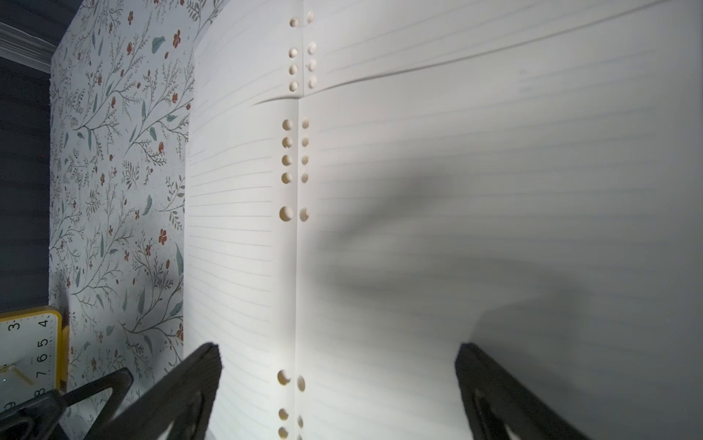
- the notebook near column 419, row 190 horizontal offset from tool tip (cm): right by 3.6
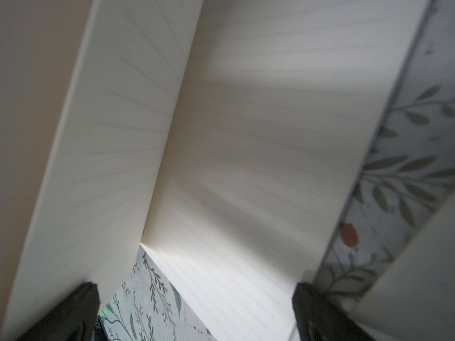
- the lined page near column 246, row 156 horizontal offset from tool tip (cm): right by 2.8
